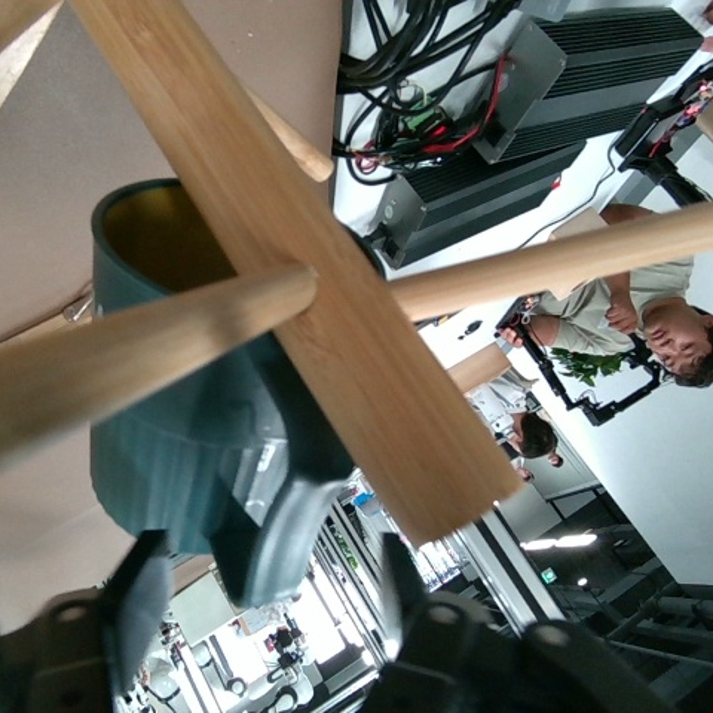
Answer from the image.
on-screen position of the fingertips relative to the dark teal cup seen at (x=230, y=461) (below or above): below
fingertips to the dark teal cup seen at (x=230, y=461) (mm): 42
